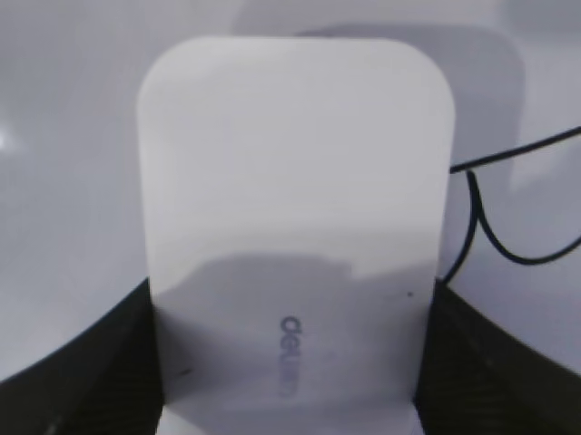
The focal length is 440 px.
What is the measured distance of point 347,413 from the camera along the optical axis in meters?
0.102

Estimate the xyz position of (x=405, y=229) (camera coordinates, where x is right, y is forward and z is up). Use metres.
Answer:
(0.024, 0.094, -0.006)

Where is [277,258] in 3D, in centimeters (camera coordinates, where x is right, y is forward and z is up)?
(-0.3, 9.4, -1.2)

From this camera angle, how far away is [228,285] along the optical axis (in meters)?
0.095

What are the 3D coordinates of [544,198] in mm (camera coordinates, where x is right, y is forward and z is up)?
(77, 138, 1)

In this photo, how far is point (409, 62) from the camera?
0.281 feet

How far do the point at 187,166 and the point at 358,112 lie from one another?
1.40 inches

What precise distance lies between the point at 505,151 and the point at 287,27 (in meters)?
0.075

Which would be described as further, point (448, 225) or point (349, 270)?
point (448, 225)

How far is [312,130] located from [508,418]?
59 mm

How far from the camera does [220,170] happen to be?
89 millimetres

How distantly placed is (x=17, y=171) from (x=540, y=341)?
18.0 centimetres

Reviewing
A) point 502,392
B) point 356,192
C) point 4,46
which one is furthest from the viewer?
point 4,46

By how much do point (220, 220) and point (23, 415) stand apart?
45 mm

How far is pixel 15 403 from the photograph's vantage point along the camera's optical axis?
6.4 cm

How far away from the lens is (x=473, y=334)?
0.271 feet

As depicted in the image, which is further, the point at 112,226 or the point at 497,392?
the point at 112,226

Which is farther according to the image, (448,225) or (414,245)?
(448,225)

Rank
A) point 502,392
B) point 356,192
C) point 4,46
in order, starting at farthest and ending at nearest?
point 4,46 → point 356,192 → point 502,392

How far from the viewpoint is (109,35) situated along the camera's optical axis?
0.133 metres

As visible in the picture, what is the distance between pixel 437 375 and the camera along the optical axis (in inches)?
3.67

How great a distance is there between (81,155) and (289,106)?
0.086m

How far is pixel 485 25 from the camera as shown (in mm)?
127
